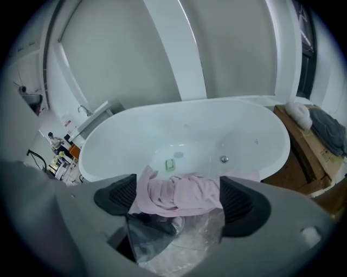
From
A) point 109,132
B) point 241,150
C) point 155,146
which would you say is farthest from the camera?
point 155,146

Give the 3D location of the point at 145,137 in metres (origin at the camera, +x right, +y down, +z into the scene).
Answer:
(-0.331, 0.021, 0.866)

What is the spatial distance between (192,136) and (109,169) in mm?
822

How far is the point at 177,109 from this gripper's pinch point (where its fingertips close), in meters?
0.648

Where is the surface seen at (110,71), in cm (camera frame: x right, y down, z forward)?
(-78.0, -76.0, 66.7)

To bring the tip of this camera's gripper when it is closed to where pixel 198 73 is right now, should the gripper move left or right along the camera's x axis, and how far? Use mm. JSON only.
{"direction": "right", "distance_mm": 168}

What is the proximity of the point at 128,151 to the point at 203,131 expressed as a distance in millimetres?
770

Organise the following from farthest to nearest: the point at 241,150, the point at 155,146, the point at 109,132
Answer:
the point at 155,146, the point at 109,132, the point at 241,150

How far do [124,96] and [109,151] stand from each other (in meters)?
0.732

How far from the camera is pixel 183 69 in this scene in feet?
1.617

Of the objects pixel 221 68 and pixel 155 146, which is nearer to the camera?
pixel 221 68

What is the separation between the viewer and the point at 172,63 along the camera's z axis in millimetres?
475

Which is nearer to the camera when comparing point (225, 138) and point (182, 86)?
point (182, 86)

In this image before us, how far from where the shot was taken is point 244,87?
59.4cm

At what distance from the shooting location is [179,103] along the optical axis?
65.3 cm

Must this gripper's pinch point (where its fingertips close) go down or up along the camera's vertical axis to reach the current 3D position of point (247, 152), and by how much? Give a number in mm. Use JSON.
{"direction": "down", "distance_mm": 71}

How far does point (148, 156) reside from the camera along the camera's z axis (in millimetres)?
875

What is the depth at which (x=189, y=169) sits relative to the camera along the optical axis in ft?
2.279

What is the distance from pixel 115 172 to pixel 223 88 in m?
1.261

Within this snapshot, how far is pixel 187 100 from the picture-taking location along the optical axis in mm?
666

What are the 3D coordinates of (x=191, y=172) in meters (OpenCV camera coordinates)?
(0.135, 0.327, 0.675)

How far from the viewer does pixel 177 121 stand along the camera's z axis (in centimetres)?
76.3

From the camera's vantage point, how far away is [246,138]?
505 millimetres

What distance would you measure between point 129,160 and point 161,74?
919 millimetres

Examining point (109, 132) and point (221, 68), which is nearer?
point (221, 68)

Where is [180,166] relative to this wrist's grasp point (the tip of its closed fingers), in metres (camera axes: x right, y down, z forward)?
(0.050, 0.240, 0.629)

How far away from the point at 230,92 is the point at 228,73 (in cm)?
18.7
